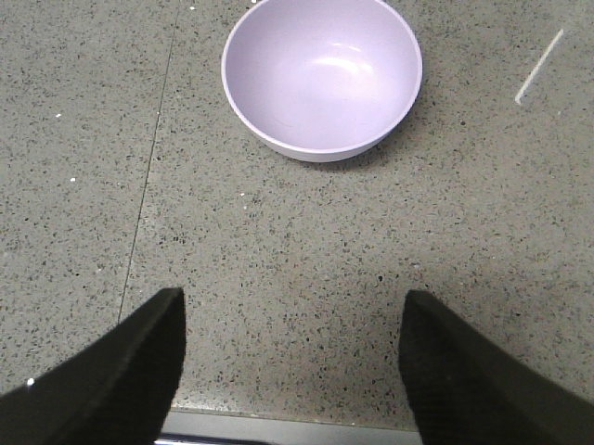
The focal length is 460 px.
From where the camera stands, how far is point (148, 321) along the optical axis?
0.314 ft

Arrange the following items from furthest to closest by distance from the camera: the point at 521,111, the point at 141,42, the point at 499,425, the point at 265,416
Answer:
the point at 141,42, the point at 521,111, the point at 265,416, the point at 499,425

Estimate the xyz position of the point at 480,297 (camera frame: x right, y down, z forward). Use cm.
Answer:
(12.3, 6.0, 31.2)

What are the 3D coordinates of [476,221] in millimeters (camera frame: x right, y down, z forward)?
(128, 9, 330)

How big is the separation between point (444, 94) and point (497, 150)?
0.061m

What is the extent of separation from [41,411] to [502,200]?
328mm

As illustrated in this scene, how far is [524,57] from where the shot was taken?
0.377 metres

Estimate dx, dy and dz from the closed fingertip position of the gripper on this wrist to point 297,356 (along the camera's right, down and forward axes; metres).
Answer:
(0.000, 0.067, 0.181)

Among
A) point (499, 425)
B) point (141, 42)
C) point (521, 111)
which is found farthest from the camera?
point (141, 42)

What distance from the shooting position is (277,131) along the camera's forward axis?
1.102 ft

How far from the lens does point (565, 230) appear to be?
32.6 cm

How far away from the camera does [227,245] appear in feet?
1.076

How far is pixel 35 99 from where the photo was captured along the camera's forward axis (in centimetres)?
37.5

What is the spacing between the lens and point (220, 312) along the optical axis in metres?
0.312

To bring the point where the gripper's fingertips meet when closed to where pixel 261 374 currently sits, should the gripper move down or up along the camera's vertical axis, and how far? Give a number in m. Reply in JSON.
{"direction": "down", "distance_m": 0.078}

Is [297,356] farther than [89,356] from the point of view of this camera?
Yes

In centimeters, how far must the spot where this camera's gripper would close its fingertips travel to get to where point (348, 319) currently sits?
19.7

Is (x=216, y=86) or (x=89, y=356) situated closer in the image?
(x=89, y=356)

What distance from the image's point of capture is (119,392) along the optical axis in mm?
76

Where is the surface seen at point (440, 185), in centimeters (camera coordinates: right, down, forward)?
(10.5, -1.6, 34.0)

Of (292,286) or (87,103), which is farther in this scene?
(87,103)

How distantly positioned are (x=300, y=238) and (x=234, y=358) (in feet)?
0.300

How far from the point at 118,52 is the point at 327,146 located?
19.9 cm

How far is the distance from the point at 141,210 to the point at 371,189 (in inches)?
6.69

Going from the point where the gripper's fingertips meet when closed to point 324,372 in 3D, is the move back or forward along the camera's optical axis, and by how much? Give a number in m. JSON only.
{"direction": "forward", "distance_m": 0.178}

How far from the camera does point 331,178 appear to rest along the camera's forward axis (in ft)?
1.124

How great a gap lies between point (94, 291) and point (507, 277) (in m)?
0.283
